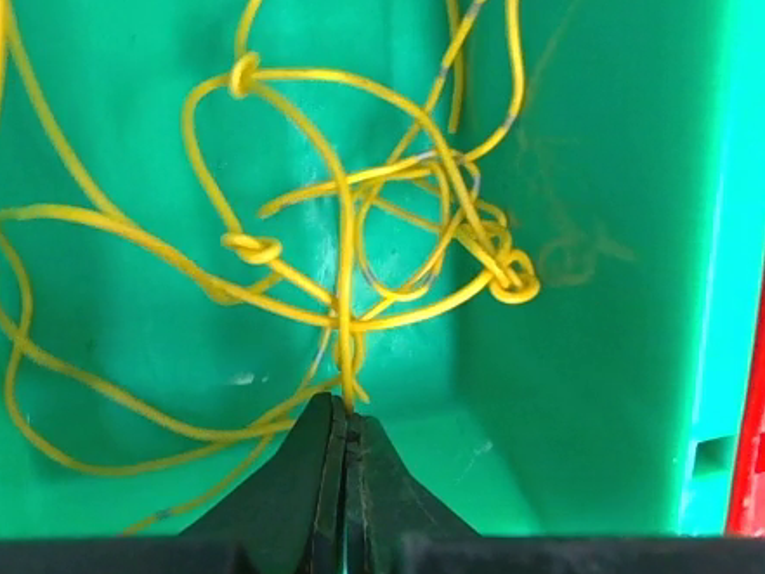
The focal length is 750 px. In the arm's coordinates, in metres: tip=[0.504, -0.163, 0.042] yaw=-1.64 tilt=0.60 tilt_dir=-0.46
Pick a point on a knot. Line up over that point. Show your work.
Knot: at (243, 70)
Going straight down, the gripper lands at: (311, 367)
Error right in the image ≈ -0.014 m
Error up in the image ≈ 0.067 m
Image right, in the arm's axes = (cos(yaw), sin(yaw)) = (cos(-1.64), sin(-1.64)) = (-0.069, -0.998)
Image up, in the arm's axes = (-sin(yaw), cos(yaw)) = (0.998, -0.069)
Move = error right · image right + error up · image up = -0.014 · (-0.069, -0.998) + 0.067 · (0.998, -0.069) = (0.068, 0.009) m
Goal = tip + move = (0.504, -0.163) + (0.068, 0.009) = (0.572, -0.154) m
Length of the move = √(0.068² + 0.009²) = 0.069 m
Lined up already (within 0.02 m)? 0.069 ≥ 0.02, so no
